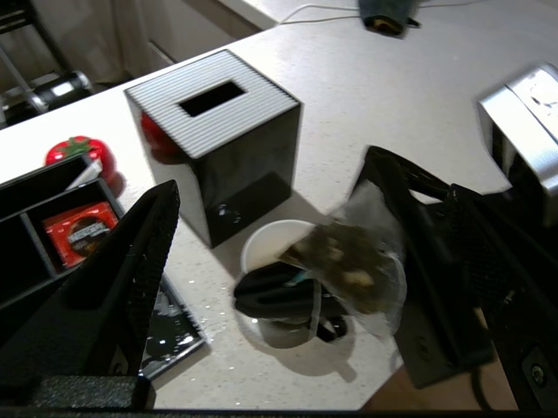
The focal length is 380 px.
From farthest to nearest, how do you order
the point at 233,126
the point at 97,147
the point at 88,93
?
the point at 88,93 → the point at 97,147 → the point at 233,126

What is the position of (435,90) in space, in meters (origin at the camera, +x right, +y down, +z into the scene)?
(0.272, -0.206, 0.658)

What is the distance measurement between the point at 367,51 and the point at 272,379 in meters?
0.61

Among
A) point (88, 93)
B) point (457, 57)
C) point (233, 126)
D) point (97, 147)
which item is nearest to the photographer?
point (233, 126)

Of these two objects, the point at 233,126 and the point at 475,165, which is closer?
the point at 233,126

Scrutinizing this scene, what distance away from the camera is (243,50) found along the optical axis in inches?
28.20

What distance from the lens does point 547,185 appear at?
6.10 inches

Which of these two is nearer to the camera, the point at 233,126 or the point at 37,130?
the point at 233,126

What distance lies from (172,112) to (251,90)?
84 millimetres

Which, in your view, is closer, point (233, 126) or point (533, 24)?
point (233, 126)

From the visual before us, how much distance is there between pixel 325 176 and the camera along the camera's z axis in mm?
535

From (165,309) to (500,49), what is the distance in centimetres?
78.0

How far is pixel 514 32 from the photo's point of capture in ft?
2.57

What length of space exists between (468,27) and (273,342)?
2.519 feet

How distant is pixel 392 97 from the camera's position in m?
0.64

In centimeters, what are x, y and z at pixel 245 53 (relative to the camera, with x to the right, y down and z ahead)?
(-6.1, -28.9, 70.8)

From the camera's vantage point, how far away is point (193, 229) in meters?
0.47

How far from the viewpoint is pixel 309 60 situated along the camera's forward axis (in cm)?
69.9

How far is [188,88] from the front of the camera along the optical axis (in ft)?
1.31

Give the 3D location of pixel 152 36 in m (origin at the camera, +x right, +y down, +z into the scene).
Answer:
(-0.461, -0.631, 1.397)

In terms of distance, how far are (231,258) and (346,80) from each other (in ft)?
1.30

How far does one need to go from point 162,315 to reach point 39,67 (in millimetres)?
1662

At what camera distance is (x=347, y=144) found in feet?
1.88
